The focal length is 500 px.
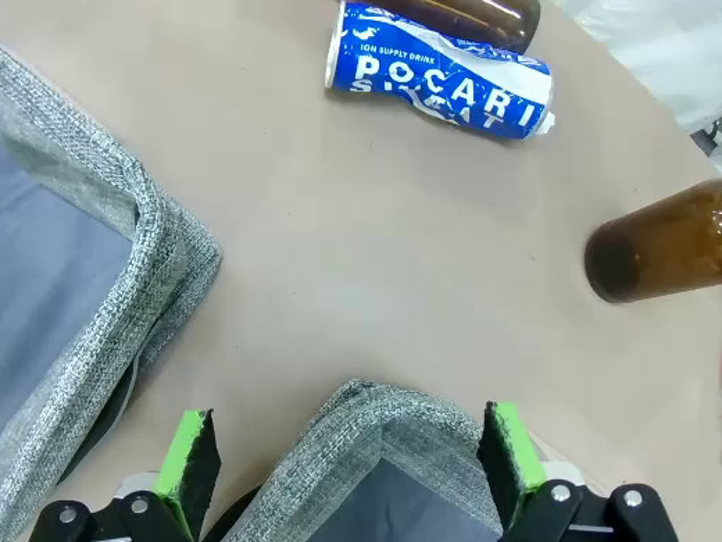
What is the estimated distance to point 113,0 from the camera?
0.273m

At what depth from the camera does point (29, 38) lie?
25.9cm

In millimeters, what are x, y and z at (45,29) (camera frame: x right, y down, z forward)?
(-211, -164, 261)

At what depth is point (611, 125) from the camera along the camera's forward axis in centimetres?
32.6

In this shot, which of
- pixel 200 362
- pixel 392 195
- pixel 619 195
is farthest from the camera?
pixel 619 195

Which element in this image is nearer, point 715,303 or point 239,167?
point 239,167

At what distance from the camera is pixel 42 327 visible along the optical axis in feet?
0.771

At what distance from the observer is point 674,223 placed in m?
0.225

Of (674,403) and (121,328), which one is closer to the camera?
(121,328)

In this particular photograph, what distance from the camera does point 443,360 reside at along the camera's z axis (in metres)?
0.274

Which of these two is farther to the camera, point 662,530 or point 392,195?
point 392,195

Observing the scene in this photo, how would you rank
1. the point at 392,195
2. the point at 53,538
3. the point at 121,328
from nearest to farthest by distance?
the point at 53,538
the point at 121,328
the point at 392,195

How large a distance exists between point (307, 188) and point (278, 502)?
17.0 cm

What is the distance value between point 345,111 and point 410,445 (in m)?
0.193

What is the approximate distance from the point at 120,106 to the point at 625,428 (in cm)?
38.1

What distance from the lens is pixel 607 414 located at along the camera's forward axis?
0.290 metres

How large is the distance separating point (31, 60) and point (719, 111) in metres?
0.536

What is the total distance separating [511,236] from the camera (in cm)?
29.5

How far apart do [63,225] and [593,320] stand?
1.068 ft

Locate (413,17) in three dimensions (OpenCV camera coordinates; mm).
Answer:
(33, -156, 280)

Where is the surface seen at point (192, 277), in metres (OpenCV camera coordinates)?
(-0.087, 0.003, 0.247)

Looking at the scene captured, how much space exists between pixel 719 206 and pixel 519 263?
126mm

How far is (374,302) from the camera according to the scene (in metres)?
0.272
